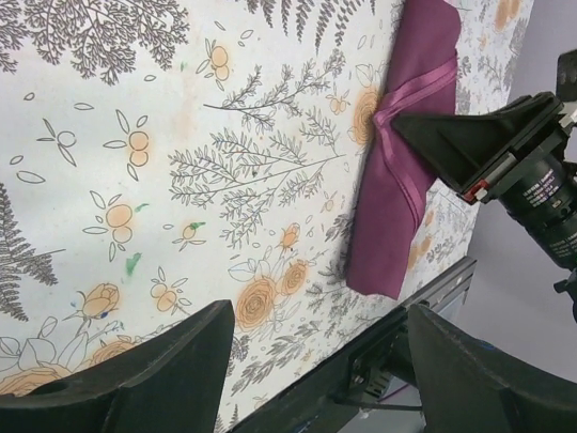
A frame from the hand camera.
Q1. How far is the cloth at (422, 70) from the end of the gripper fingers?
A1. 25.9 cm, roughly.

